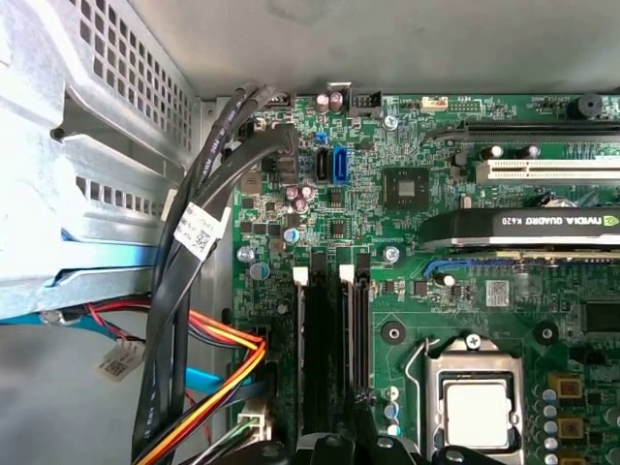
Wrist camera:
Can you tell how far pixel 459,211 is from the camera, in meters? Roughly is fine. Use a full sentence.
Pixel 459,211 lies at roughly 0.12 m from the camera.
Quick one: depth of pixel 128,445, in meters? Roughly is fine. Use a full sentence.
From where the picture was taken, pixel 128,445 is about 0.20 m away.
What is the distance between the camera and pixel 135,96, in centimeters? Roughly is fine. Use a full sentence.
Seen from the camera, pixel 135,96 lies at a depth of 14 cm.
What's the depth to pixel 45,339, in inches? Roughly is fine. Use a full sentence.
Measured from the camera, pixel 45,339 is 8 in away.
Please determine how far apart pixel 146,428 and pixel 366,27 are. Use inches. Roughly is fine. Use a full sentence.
The 3D distance between pixel 146,428 and pixel 366,27 comes to 7 in.
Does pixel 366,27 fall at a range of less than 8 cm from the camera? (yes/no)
No.
